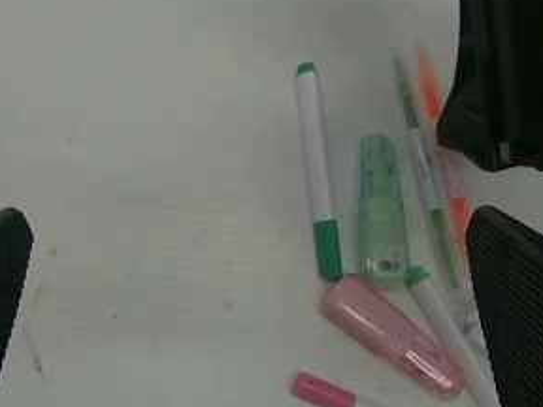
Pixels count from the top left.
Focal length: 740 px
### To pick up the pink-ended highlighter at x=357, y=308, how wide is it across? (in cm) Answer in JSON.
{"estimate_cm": 2.4}

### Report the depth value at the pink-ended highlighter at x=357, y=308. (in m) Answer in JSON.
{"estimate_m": 0.379}

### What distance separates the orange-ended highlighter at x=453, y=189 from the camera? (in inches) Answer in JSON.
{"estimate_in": 16.5}

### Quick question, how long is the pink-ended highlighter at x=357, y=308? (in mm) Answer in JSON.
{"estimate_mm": 86}

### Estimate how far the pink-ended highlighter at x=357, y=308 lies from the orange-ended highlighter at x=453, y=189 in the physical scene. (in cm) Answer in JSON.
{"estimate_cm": 9.3}

